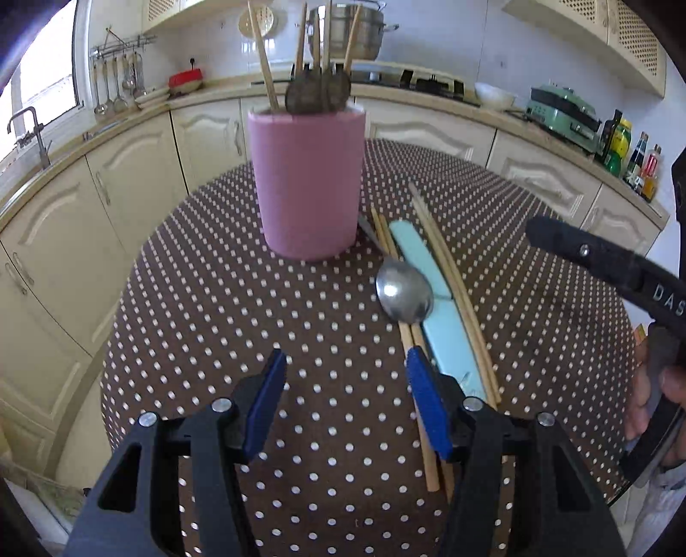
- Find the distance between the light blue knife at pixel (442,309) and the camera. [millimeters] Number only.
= 169
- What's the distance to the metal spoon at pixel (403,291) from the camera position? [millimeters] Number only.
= 162
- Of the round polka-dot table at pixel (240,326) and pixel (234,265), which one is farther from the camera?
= pixel (234,265)
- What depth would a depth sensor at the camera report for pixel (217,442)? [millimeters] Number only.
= 57
